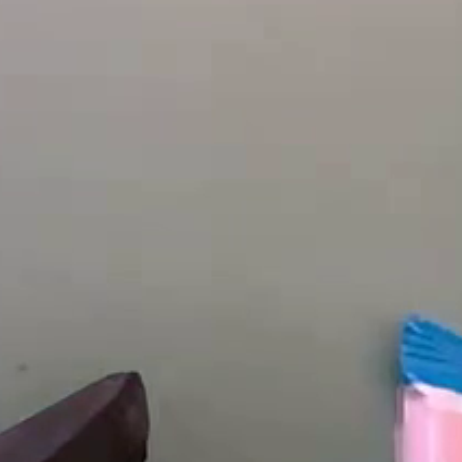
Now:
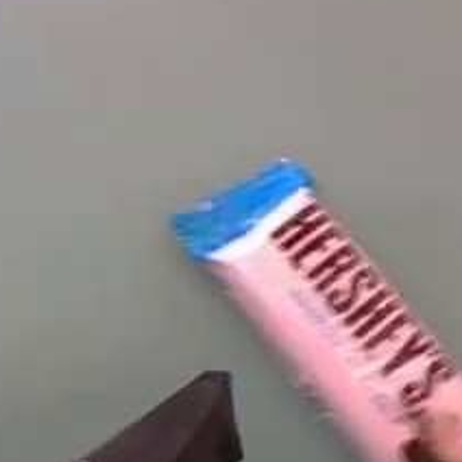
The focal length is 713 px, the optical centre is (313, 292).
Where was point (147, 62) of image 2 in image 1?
out of view
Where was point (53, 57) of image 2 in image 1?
out of view
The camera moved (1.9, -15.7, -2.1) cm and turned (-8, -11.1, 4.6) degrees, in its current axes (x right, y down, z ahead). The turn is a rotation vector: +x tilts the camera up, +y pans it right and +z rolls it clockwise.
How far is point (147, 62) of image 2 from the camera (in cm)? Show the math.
In image 1: out of view, so can't triangulate
Depth ≈ 19.1 cm
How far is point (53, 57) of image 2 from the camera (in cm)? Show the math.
In image 1: out of view, so can't triangulate
Depth ≈ 18.9 cm
